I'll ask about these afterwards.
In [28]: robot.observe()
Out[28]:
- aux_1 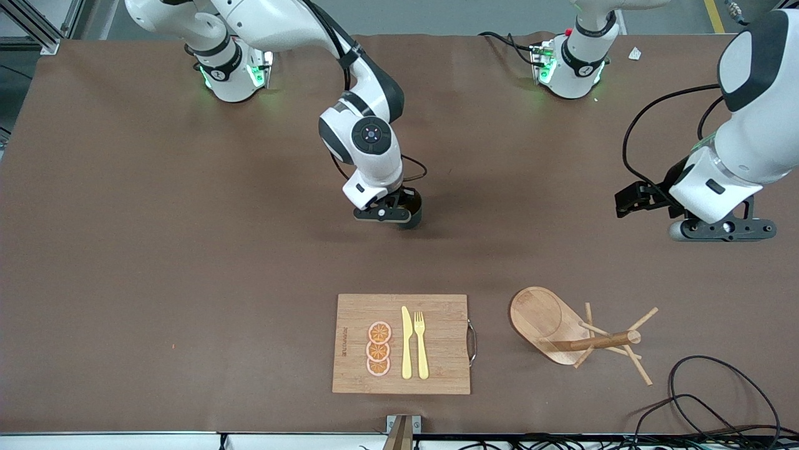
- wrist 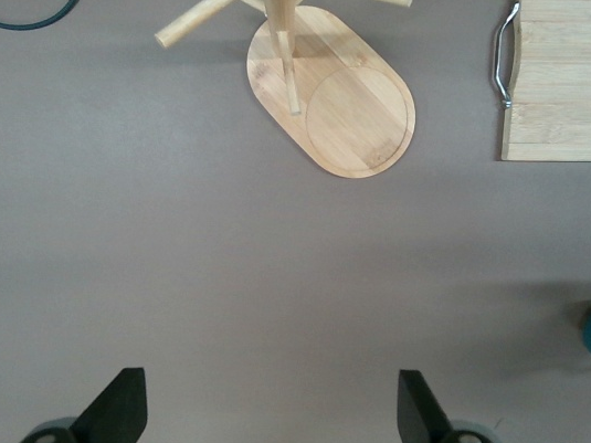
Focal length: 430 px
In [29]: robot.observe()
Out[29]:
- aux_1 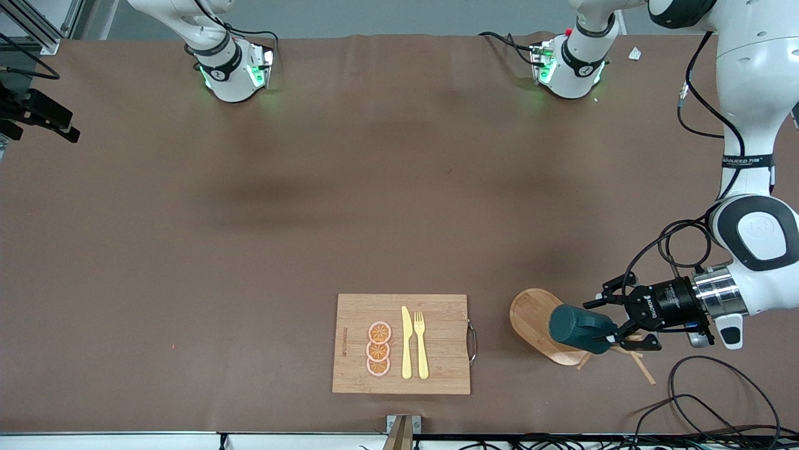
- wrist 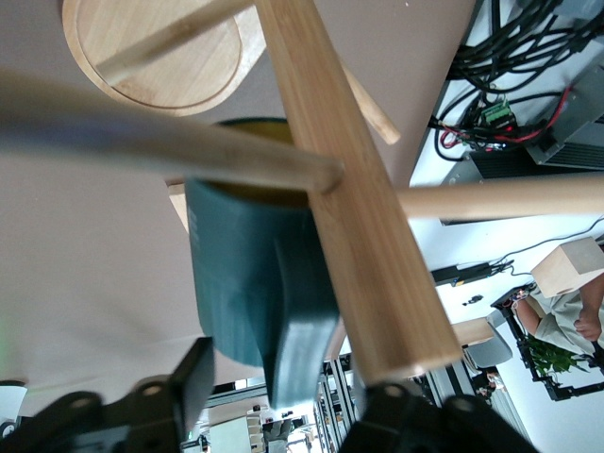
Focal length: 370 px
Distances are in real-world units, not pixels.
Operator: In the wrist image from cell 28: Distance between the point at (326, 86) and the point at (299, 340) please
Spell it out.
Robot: thirteen inches
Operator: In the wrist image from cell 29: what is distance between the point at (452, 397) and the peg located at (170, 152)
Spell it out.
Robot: four inches
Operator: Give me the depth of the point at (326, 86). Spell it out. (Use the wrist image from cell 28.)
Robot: twenty inches
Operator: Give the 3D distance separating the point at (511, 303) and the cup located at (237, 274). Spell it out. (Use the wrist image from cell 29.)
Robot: fifty-nine inches
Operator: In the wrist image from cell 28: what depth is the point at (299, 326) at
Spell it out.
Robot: twenty-two inches
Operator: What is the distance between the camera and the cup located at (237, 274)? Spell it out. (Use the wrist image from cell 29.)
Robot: five inches
